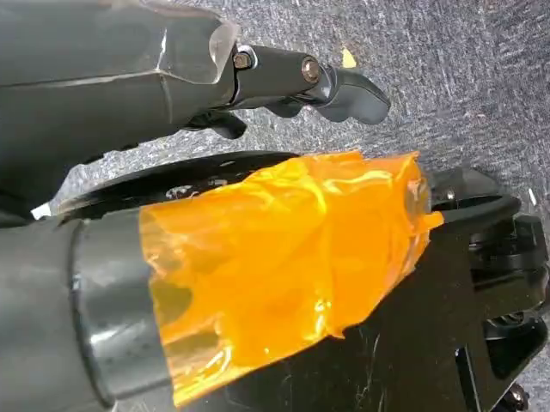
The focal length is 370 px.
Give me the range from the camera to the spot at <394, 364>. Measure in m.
I'd say 0.129 m.
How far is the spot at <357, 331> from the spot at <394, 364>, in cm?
Looks like 2.2 cm.
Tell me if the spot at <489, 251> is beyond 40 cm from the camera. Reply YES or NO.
NO
